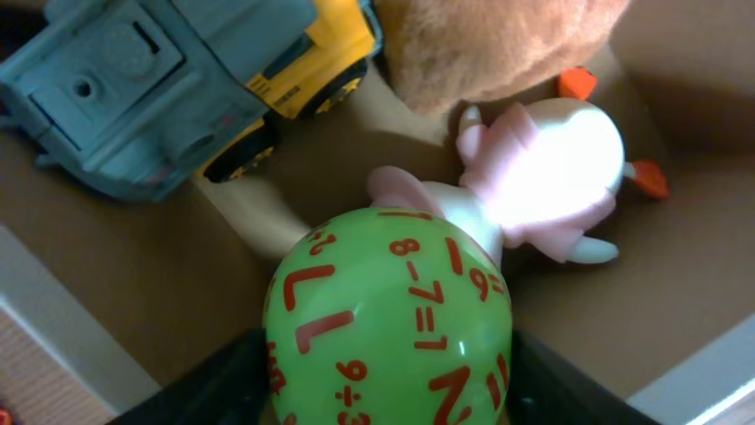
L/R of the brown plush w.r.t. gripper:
Right.
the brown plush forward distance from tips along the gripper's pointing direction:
42 mm.
